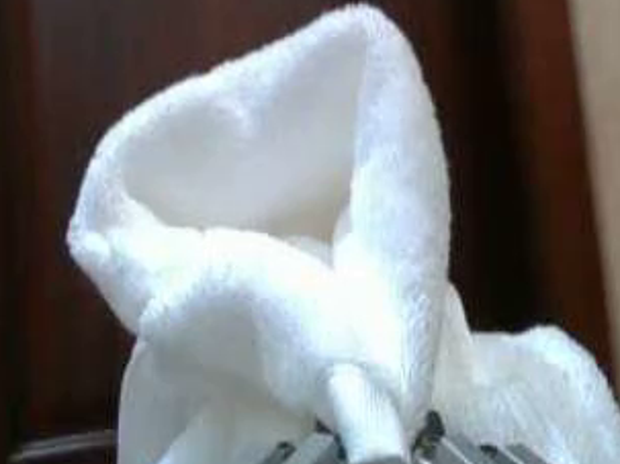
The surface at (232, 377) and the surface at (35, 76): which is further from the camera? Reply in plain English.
Of the surface at (232, 377) and the surface at (35, 76), the more remote from the camera is the surface at (35, 76).
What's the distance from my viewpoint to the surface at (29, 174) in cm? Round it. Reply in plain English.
The distance from the camera to the surface at (29, 174) is 78 cm.
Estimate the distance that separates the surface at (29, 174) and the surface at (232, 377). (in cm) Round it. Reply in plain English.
Taking depth into account, the surface at (29, 174) and the surface at (232, 377) are 64 cm apart.
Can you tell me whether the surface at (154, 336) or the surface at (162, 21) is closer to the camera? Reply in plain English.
Measured from the camera, the closer of the surface at (154, 336) and the surface at (162, 21) is the surface at (154, 336).
